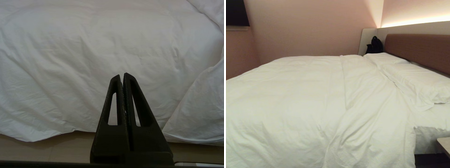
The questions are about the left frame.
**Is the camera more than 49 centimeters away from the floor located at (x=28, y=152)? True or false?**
True

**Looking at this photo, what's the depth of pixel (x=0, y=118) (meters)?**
0.547 meters

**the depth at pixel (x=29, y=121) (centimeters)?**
57.6 centimeters

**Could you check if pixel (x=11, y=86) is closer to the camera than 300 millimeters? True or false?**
False

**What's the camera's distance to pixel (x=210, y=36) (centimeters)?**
50.8 centimeters

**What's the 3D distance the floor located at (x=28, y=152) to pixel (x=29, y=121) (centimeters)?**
30.0 centimeters

